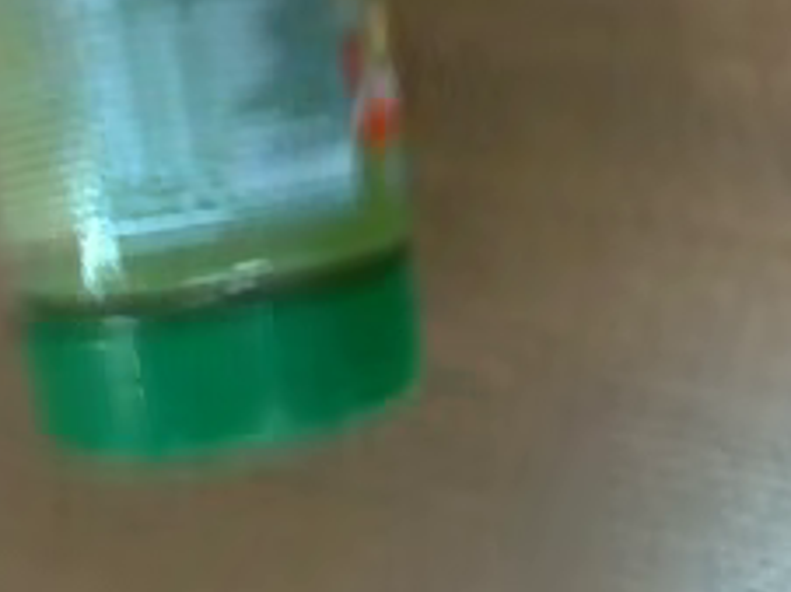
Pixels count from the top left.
<question>To get the green lid centred in the shot as soon as possible, should the camera turn right or left?
(A) left (B) right</question>
<answer>(A)</answer>
<question>Suppose the green lid and a cup placed at the exact middle of the image trade positions. Which way does the cup travel, right or left?
(A) left (B) right</question>
<answer>(A)</answer>
